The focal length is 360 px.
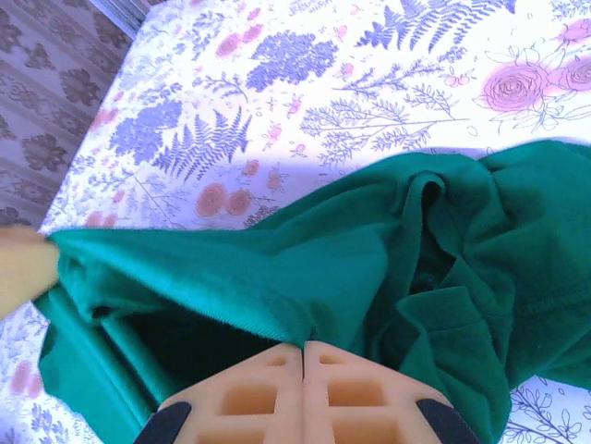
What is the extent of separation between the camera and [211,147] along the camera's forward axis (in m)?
0.419

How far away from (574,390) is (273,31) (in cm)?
44.9

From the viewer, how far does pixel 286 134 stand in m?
0.364

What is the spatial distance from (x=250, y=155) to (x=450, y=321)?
261mm

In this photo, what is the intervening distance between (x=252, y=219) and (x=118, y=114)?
1.239 ft

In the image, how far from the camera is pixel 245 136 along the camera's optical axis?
1.299 ft

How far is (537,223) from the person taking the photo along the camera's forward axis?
0.189m

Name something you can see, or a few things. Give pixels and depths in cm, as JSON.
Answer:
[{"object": "t-shirt", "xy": [369, 250], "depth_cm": 22.2}]

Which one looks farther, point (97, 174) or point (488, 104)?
point (97, 174)

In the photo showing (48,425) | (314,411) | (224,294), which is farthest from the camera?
(48,425)

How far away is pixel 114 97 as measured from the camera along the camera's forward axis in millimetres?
608

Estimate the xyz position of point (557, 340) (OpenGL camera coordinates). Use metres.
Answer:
(0.127, -0.058, -0.175)

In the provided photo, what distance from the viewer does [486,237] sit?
209 mm

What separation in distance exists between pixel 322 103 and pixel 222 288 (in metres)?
0.286

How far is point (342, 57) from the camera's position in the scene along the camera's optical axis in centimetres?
36.7

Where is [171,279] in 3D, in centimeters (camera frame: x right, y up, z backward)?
(-4.1, -1.9, -11.6)

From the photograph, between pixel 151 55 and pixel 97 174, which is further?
pixel 151 55

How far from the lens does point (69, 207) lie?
0.539 metres
